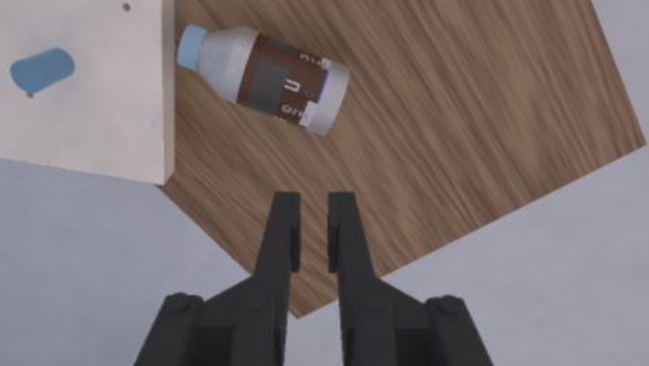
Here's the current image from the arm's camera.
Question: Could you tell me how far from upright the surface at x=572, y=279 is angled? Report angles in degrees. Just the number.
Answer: 90

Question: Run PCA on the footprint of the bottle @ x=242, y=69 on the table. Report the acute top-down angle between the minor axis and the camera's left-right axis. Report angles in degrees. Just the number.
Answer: 70

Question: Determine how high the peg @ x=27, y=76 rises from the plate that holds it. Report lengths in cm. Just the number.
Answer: 3.8

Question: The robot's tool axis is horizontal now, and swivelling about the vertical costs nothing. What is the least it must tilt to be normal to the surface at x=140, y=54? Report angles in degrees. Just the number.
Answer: 90

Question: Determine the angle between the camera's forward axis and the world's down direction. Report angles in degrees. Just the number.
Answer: 30

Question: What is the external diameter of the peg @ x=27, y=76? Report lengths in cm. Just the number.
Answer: 2.2

